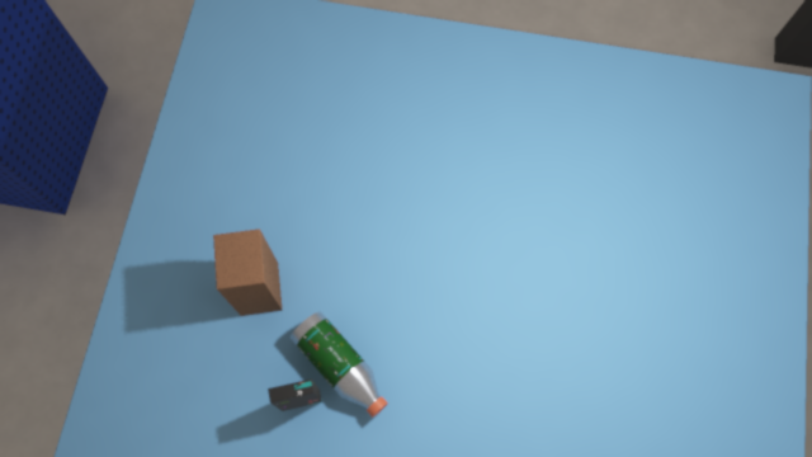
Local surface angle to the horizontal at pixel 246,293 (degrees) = 90
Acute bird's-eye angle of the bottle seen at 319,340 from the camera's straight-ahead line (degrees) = 42
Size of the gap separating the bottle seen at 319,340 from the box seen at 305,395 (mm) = 16
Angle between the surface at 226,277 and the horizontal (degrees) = 0
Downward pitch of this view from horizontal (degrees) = 71
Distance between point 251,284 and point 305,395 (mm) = 165
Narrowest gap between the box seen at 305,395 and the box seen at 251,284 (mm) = 130
